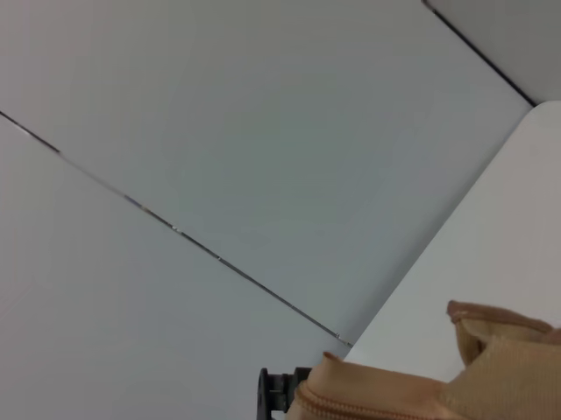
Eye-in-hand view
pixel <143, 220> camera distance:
0.619 m.
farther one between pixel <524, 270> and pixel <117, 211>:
Pixel <117, 211>.
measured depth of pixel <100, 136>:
0.586 m.
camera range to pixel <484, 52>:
0.648 m.
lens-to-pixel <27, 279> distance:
0.608 m.
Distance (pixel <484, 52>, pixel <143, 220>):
0.454 m.
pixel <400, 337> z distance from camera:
0.618 m.
